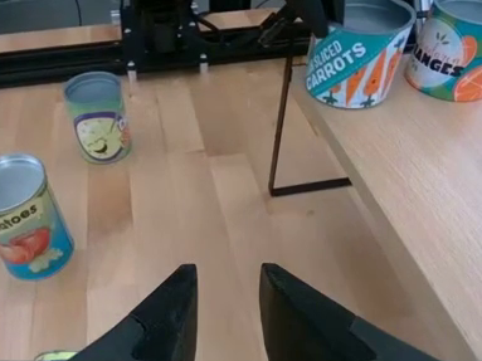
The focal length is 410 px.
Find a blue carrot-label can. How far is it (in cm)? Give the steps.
Pixel: (355, 64)
Edges: (326, 37), (397, 65)
Size in the image = √((397 - 326)² + (65 - 37)²) = 76 px
Physical size ≈ 5.4 cm
Distance from the camera = focal length · physical size / size in the image = 410 · 5.4 / 76 = 29.1 cm
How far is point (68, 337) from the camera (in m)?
0.349
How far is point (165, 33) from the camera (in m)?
0.586
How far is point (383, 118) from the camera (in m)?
0.300
